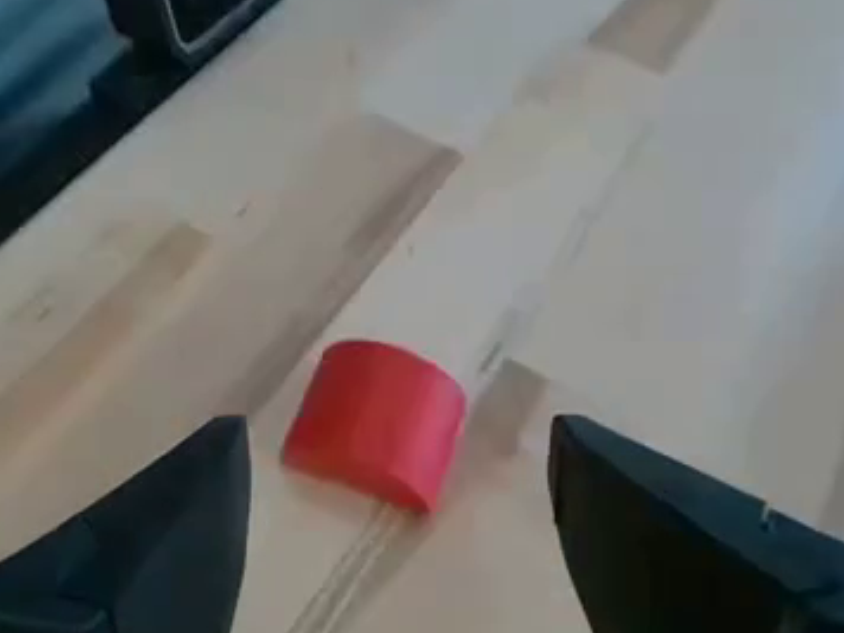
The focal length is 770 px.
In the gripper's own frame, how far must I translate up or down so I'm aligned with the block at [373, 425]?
Down by 2.9 centimeters
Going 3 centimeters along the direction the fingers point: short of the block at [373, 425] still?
Yes
